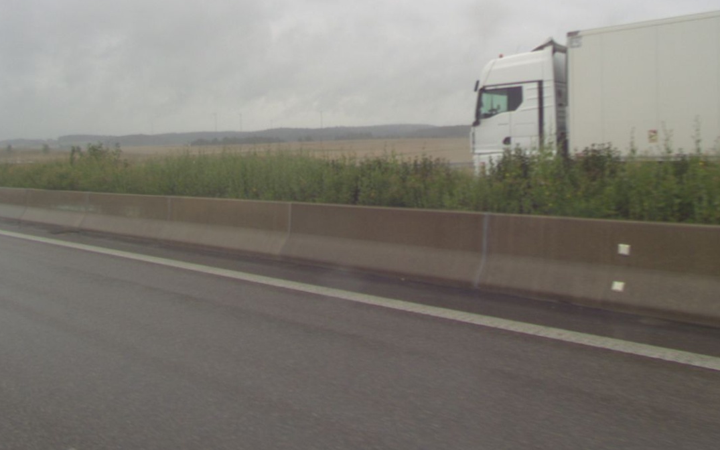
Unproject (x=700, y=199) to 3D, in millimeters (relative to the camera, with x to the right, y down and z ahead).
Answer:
(3283, -235, 6269)

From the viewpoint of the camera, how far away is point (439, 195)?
333 inches

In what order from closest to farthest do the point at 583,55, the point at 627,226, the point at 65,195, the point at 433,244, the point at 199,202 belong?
the point at 627,226, the point at 433,244, the point at 199,202, the point at 583,55, the point at 65,195

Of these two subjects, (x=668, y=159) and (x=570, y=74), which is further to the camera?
(x=570, y=74)

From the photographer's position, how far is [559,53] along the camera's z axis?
15.0m

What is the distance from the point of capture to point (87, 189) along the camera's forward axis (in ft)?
50.3

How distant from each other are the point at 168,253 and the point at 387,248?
17.0 feet

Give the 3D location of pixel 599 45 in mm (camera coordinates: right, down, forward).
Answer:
(5358, -3860, 14301)

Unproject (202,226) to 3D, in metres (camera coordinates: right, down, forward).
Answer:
(-2.65, 0.01, 11.56)

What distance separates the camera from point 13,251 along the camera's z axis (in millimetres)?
12341

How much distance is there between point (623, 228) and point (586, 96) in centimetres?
891

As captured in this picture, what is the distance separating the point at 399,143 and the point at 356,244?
1619mm

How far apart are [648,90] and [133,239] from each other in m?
10.7

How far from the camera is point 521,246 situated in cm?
712

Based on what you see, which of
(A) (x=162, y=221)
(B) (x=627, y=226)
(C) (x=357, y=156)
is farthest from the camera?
(A) (x=162, y=221)

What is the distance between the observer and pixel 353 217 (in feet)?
29.8

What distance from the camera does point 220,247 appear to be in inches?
437

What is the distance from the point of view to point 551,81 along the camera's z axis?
49.5ft

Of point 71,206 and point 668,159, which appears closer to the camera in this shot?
point 668,159

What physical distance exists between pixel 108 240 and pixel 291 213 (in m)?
5.56

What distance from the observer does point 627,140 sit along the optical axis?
1389 centimetres

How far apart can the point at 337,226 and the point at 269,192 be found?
218 centimetres
